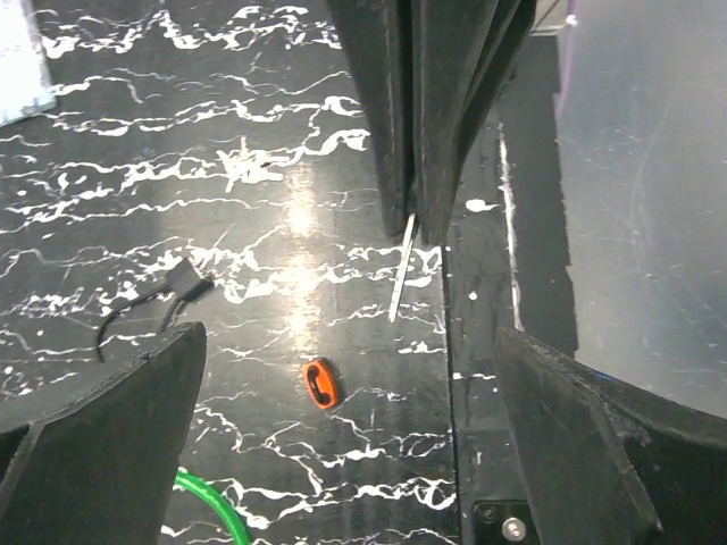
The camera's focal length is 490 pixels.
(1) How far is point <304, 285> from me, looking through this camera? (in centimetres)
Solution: About 48.7 cm.
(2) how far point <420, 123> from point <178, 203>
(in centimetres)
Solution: About 43.9 cm.
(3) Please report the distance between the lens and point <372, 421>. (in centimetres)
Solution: About 46.2 cm.
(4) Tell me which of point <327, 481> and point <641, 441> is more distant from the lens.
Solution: Point <327, 481>.
